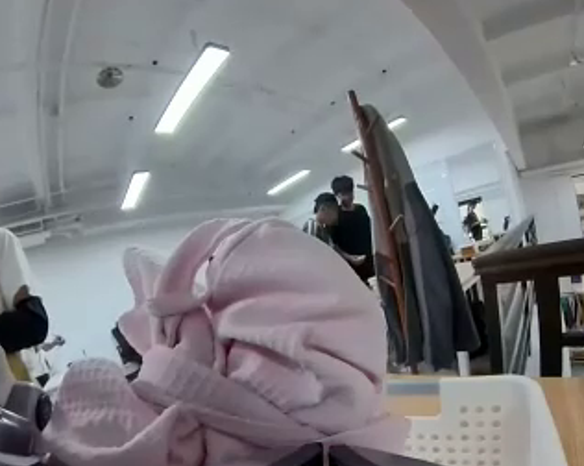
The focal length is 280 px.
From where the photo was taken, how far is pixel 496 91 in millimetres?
2296

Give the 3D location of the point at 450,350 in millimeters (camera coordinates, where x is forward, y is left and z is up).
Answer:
(895, -610, -429)

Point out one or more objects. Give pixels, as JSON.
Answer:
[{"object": "garment", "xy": [250, 343]}]

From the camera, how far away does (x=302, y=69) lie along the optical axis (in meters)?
3.631

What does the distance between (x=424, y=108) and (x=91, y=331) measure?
6818 millimetres

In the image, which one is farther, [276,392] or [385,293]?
[385,293]

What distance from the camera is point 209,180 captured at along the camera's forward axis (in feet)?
18.917

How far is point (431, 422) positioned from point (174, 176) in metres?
5.862

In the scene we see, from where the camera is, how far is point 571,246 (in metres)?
0.452

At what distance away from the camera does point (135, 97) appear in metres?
3.159

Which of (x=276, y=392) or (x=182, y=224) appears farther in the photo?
(x=182, y=224)

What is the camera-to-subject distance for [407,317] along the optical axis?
0.959 meters

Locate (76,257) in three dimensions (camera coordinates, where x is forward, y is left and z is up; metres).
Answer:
(4.128, 3.580, -0.228)

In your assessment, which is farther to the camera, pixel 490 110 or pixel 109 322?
pixel 109 322

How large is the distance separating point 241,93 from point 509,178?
479.4 cm

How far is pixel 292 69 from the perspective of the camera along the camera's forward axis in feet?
11.757

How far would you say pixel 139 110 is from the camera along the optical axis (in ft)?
11.168

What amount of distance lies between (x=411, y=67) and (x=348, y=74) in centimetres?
95.9
